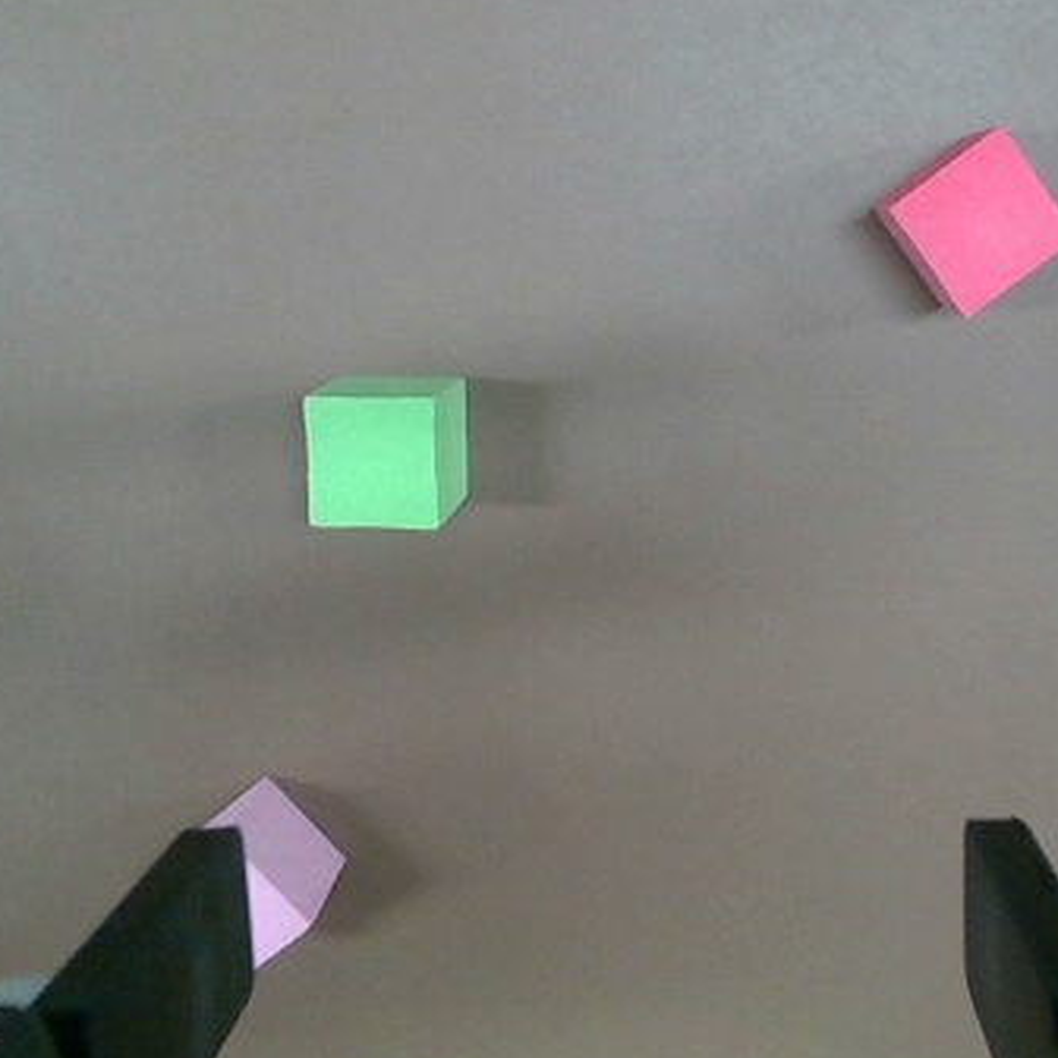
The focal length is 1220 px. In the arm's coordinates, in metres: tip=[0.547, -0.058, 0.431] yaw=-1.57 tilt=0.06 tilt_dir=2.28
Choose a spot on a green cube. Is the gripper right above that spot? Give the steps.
Green cube: pixel (382, 458)
Spot straight below the gripper: (700, 380)
Offset right in the image ≈ -0.140 m
Offset up in the image ≈ -0.026 m
Image right, in the arm's axes = (cos(yaw), sin(yaw)) = (cos(-1.57), sin(-1.57)) = (0.001, -1.000)
Image up, in the arm's axes = (-sin(yaw), cos(yaw)) = (1.000, 0.001)
Move = offset right × image right + offset up × image up = -0.140 × (0.001, -1.000) + (-0.026) × (1.000, 0.001) = (-0.026, 0.140) m
Goal = tip + move = (0.547, -0.058) + (-0.026, 0.140) = (0.521, 0.082) m
Length of the move = √((-0.026)² + 0.140²) = 0.142 m
Lined up (within 0.02 m)? 0.142 ≥ 0.02, so no
